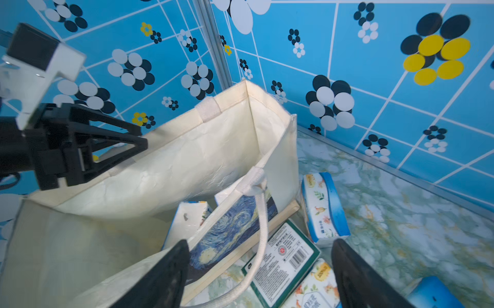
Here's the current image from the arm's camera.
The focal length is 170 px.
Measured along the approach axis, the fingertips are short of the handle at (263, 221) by 109 mm.
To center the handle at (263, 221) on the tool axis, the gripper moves 8 mm right and 100 mm down.
